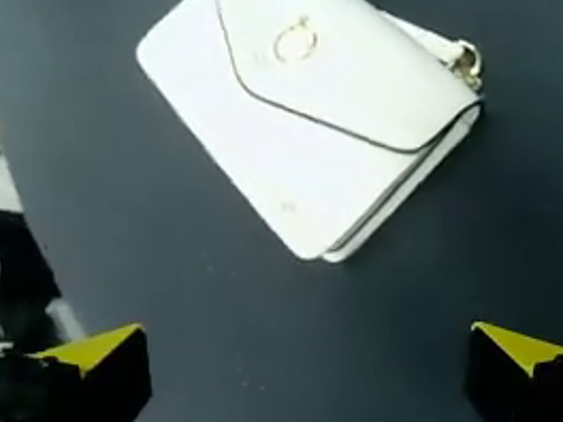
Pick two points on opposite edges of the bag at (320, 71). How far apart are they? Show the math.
Real size ≈ 13.4 cm
Edge pixels: (223, 171), (379, 11)
Apparent size = sqrt((379 - 223)^2 + (171 - 11)^2) = 223 px
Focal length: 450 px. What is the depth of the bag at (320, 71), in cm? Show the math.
Depth = focal length * real size / apparent size = 450 * 13.4 / 223 = 27.0 cm
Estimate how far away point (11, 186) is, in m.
1.666
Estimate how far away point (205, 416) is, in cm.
29.9
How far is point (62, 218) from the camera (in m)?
0.393
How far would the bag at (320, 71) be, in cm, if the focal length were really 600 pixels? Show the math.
Depth = focal length * real size / apparent size = 600 * 13.4 / 223 = 36.1 cm
